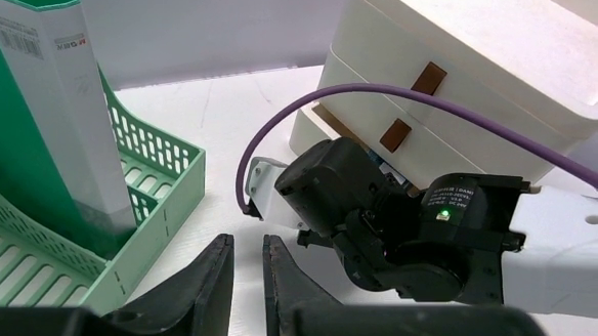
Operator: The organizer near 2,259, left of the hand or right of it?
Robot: That's left.
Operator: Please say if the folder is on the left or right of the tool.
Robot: Should be left.
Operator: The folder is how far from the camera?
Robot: The folder sits about 26.7 cm away.
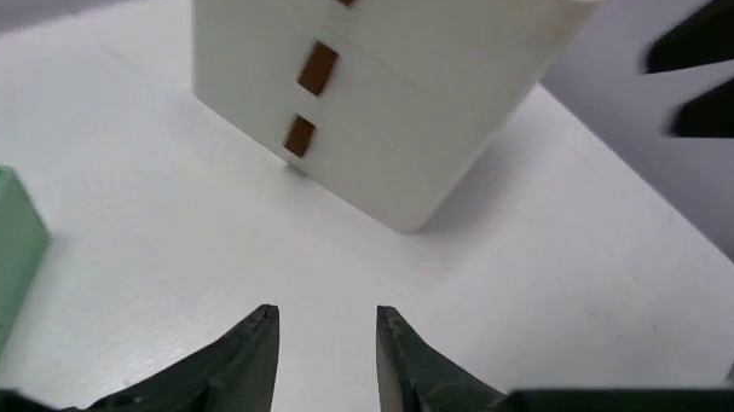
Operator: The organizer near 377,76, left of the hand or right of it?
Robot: That's right.
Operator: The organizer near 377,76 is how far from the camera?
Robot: The organizer near 377,76 sits about 33.8 cm away.
